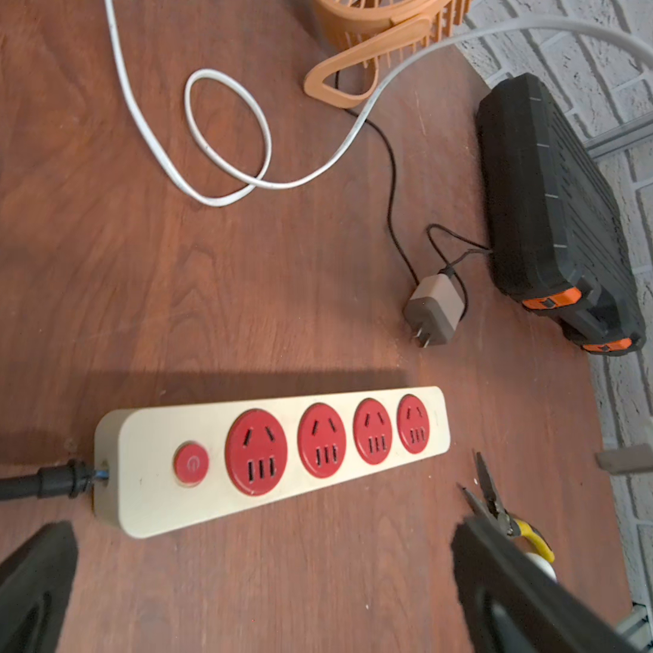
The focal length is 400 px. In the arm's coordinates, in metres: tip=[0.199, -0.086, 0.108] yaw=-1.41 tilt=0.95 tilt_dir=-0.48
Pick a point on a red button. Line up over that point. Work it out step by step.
Red button: pixel (191, 463)
Going straight down, the gripper lands at: (141, 487)
Offset right in the picture ~ 0.020 m
Offset up in the picture ~ 0.006 m
Picture right, in the arm's axes = (cos(yaw), sin(yaw)) = (cos(-1.41), sin(-1.41)) = (0.160, -0.987)
Picture up, in the arm's axes = (-sin(yaw), cos(yaw)) = (0.987, 0.160)
Move = offset right * picture right + offset up * picture up = 0.020 * (0.160, -0.987) + 0.006 * (0.987, 0.160) = (0.009, -0.019) m
Target = tip + move = (0.199, -0.086) + (0.009, -0.019) = (0.208, -0.105) m
Distance to move = sqrt(0.009**2 + (-0.019)**2) = 0.021 m
Lined up before moving (within 0.02 m)? 0.021 >= 0.02, so no
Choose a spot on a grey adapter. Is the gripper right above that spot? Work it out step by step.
Grey adapter: pixel (434, 310)
Going straight down, the gripper lands at: (141, 487)
Offset right in the picture ~ 0.233 m
Offset up in the picture ~ 0.096 m
Picture right, in the arm's axes = (cos(yaw), sin(yaw)) = (cos(-1.41), sin(-1.41)) = (0.160, -0.987)
Picture up, in the arm's axes = (-sin(yaw), cos(yaw)) = (0.987, 0.160)
Move = offset right * picture right + offset up * picture up = 0.233 * (0.160, -0.987) + 0.096 * (0.987, 0.160) = (0.132, -0.215) m
Target = tip + move = (0.199, -0.086) + (0.132, -0.215) = (0.331, -0.301) m
Distance to move = sqrt(0.132**2 + (-0.215)**2) = 0.252 m
Lined up (within 0.02 m)? 0.252 >= 0.02, so no
